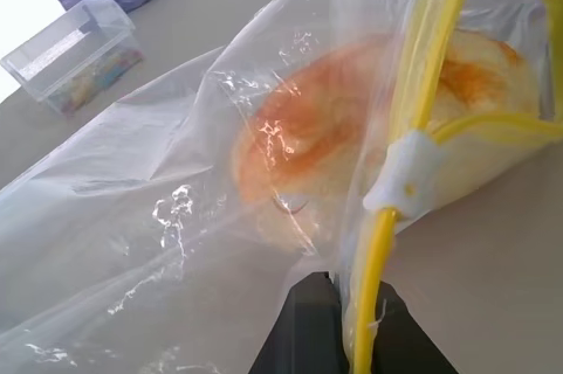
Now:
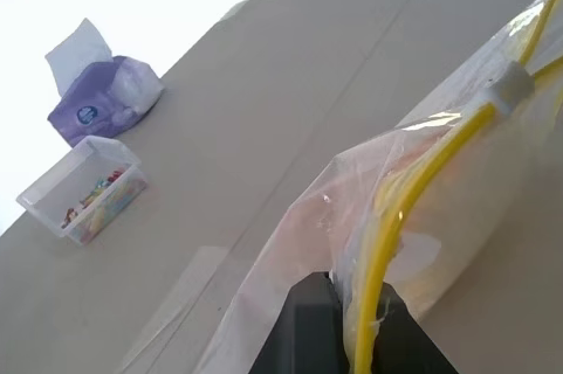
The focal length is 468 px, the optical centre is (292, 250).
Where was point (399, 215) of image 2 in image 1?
moved
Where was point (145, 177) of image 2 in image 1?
[142, 48]
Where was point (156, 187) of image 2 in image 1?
[152, 60]
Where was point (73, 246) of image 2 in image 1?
[54, 116]
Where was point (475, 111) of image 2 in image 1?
moved
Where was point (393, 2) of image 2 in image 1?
out of view
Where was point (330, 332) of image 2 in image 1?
on the gripper
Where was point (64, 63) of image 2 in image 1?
out of view
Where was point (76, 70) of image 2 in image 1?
out of view
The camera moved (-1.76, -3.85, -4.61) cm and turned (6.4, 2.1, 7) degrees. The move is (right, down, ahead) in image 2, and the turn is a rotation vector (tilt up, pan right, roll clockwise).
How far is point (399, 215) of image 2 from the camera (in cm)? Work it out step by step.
Same point in image 1: it moved, so can't triangulate
Estimated depth ≈ 6.9 cm
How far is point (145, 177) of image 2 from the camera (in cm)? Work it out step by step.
Same point in image 1: (142, 48)
Lens distortion: small
With the camera's turn undone = (142, 48) rotated by (-6.4, -2.1, -7) degrees = (109, 125)
Disparity in y = 125 - 177 = -52 px
Pixels from centre = 125 - 250 = -125 px
Depth = (focal length · move down - pixels from centre · move ahead) / disparity = (468 · (-3.85) - (-125) · (-4.61)) / (-52) = (-1801.8 - 576.25) / (-52) = -2378.05 / (-52) = 45.7 cm
